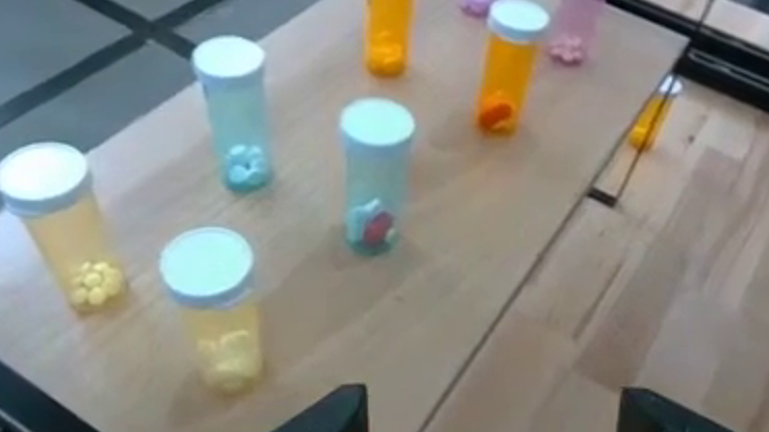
I'm trying to figure out the layout here. Is the white cap at (207, 259) on the left or the right of the yellow medicine bottle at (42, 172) in the photo?
Right
Starting from the yellow medicine bottle, which way in the image do you go to reach the white cap at (207, 259): up or down?
Down
Based on the photo, is the white cap at (207, 259) too wide to grip with fingers that open to 4 cm? Answer yes or no.
No
